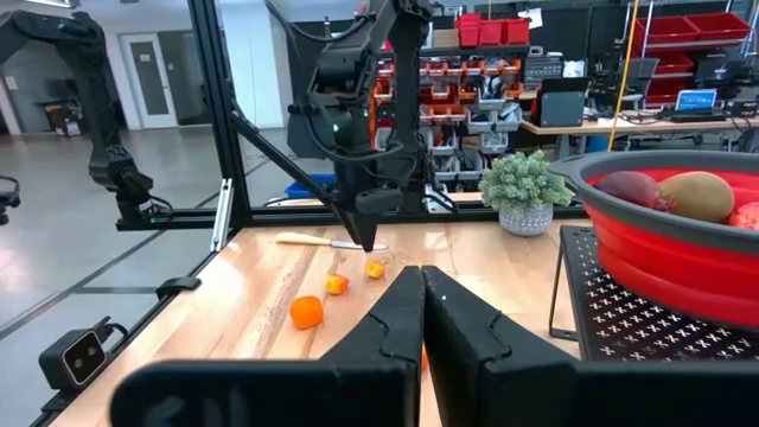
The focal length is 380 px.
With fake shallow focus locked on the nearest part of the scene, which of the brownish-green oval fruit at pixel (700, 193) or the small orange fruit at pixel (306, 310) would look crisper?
the brownish-green oval fruit
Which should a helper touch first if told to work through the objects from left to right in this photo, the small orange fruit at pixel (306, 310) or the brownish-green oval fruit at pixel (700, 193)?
the small orange fruit
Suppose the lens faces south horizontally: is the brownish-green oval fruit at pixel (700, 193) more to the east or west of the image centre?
west
